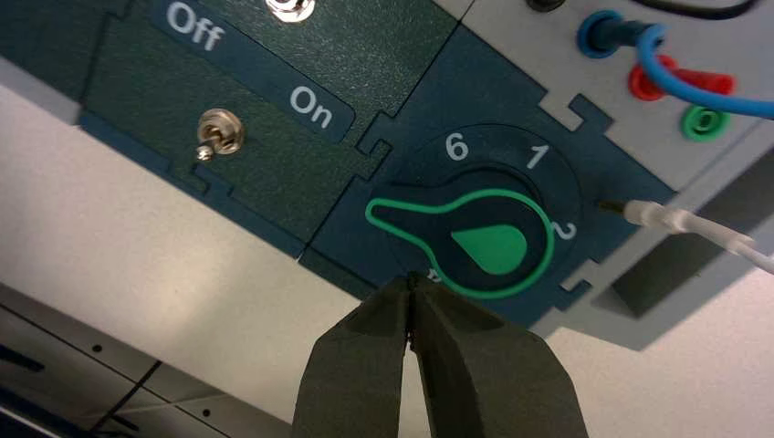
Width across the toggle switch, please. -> ~0.016 m
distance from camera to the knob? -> ~0.129 m
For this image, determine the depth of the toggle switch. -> ~0.138 m
